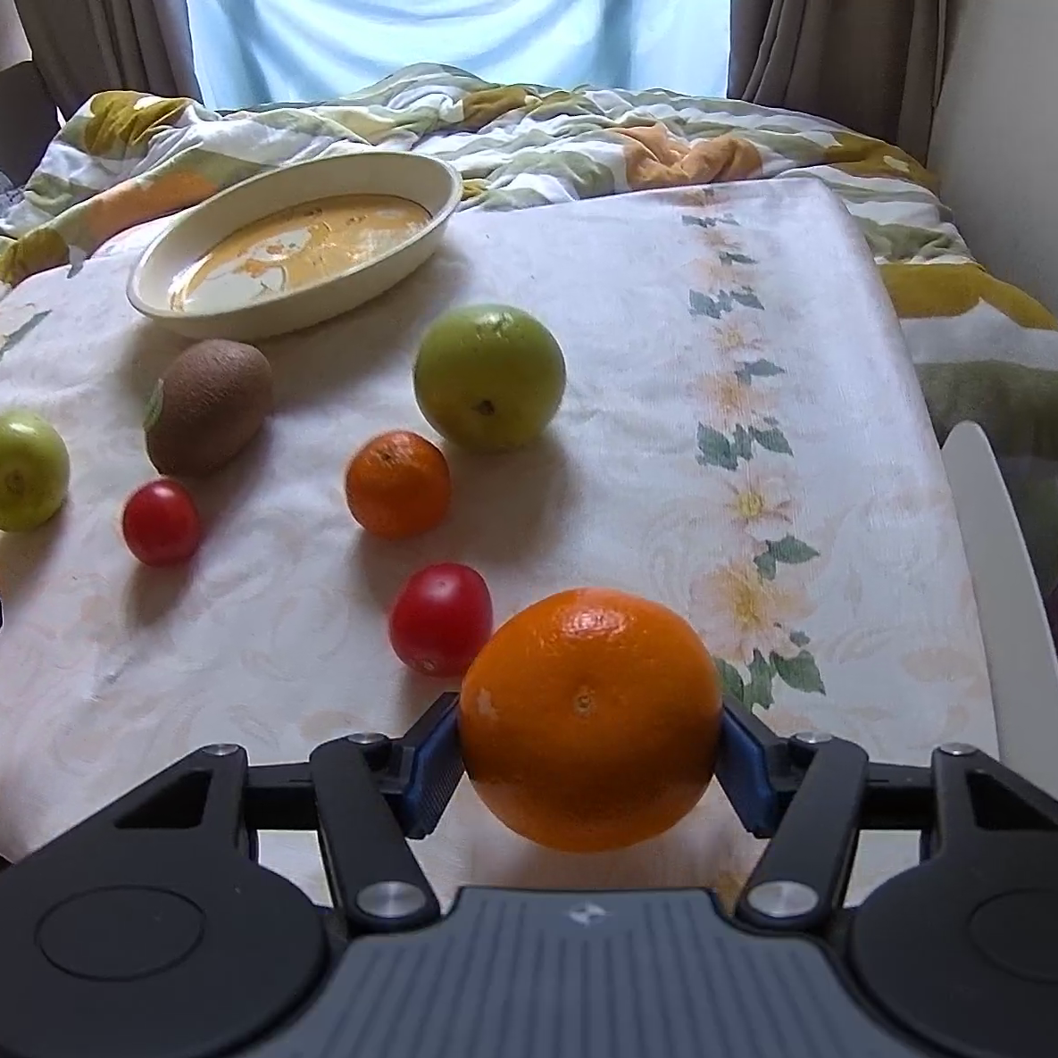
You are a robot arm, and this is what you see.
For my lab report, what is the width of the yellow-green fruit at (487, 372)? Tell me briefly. Around 0.052 m, I'd say.
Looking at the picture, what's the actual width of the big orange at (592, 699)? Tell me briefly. 0.048 m or so.
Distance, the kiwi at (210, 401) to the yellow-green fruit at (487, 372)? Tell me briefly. It comes to 0.107 m.
